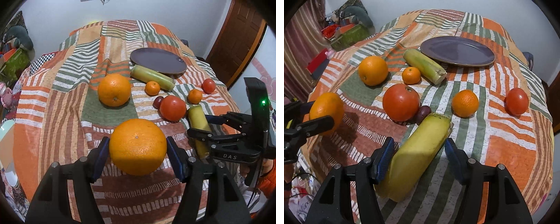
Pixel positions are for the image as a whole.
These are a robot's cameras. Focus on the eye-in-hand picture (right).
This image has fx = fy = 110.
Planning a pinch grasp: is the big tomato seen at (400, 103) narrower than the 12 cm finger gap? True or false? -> true
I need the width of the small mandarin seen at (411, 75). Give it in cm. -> around 3.4 cm
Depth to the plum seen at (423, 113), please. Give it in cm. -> around 13.6 cm
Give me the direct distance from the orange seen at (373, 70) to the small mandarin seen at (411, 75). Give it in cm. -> around 7.5 cm
